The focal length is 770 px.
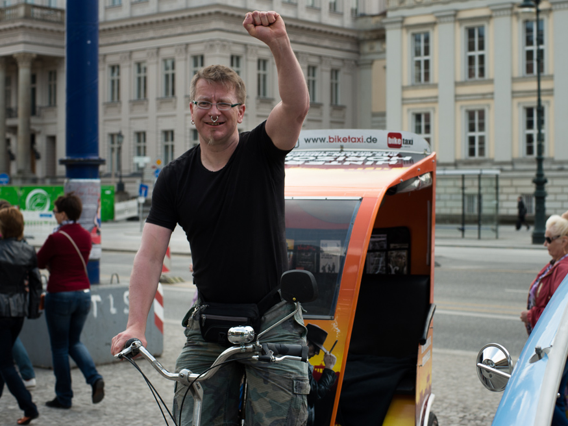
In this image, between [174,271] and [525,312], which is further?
[174,271]

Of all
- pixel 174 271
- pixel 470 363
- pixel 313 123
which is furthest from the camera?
pixel 313 123

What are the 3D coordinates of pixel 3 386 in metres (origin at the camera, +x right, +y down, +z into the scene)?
(-2.07, 1.28, 5.68)

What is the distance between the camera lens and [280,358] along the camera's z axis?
260 cm

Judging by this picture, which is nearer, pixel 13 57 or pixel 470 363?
pixel 470 363

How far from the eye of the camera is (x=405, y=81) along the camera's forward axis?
135ft

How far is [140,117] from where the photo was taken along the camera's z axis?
51955 mm

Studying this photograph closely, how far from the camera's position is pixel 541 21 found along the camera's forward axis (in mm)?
37309

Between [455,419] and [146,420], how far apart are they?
2.25 metres

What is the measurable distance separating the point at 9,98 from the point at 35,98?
3.52 m

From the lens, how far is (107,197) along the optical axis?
4219 centimetres

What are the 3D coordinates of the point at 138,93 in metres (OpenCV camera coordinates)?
(-9.93, -8.18, 52.54)

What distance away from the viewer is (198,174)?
305 centimetres

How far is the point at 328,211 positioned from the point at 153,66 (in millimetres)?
48652

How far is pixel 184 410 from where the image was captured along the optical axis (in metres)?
2.87

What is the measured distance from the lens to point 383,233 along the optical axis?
555cm

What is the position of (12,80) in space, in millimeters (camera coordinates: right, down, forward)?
(-21381, -10410, 60672)

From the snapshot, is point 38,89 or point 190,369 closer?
point 190,369

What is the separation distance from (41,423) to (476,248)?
20.5m

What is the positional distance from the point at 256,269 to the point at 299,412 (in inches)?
22.4

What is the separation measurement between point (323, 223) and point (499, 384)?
6.90 ft

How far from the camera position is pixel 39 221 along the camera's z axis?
28.2 meters

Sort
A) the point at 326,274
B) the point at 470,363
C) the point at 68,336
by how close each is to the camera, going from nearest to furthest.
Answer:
the point at 326,274 < the point at 68,336 < the point at 470,363
